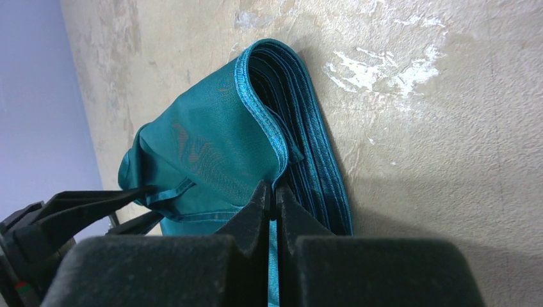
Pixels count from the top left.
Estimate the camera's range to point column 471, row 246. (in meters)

0.091 m

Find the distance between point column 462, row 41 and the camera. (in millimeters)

81 mm

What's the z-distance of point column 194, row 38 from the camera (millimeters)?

191 mm

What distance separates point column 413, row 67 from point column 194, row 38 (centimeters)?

15.2 cm

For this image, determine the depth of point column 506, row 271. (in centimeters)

8.6 cm

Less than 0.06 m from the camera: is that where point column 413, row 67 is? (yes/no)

no

